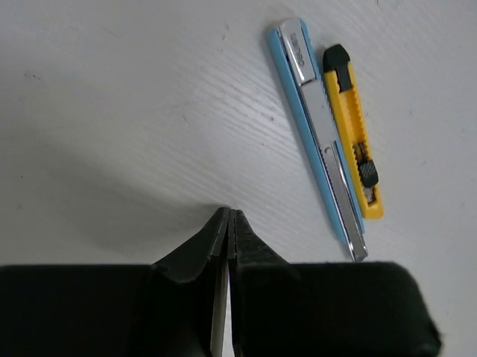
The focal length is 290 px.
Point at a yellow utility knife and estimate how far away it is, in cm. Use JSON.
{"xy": [345, 103], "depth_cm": 15.2}
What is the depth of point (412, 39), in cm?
16.0
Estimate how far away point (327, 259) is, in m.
0.177
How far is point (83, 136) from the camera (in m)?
0.126
